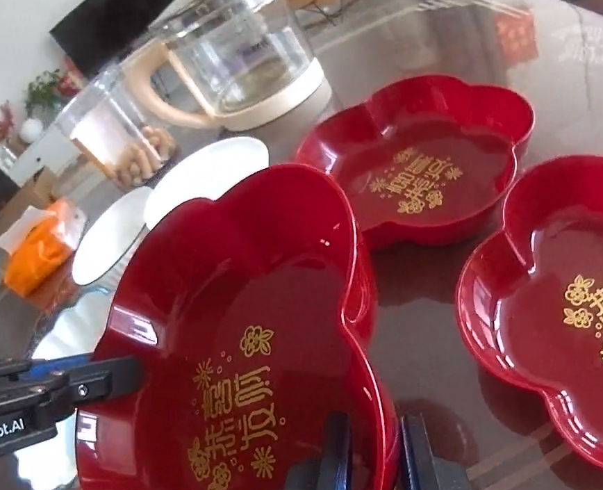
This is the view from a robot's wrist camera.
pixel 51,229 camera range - 54 cm
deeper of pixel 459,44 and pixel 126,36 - Pixel 126,36
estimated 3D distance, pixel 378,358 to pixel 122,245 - 30 cm
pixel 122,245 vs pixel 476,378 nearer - Pixel 476,378
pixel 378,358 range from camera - 23 cm
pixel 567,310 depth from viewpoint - 19 cm
